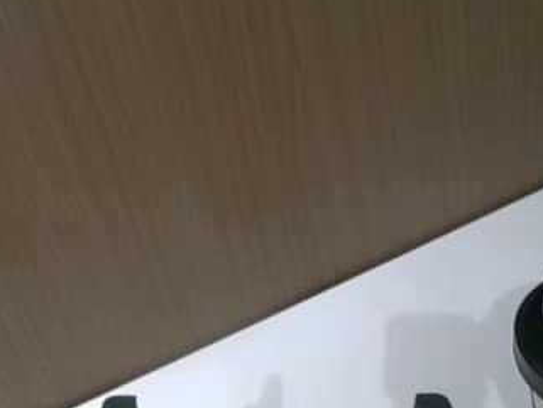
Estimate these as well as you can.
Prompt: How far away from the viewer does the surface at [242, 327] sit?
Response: 43 cm

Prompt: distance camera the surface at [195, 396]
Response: 37 cm

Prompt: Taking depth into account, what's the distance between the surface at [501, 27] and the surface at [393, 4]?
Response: 9 cm

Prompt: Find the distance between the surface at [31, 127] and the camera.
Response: 33 cm

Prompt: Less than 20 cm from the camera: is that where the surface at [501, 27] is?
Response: No

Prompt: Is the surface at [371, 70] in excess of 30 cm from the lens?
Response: Yes

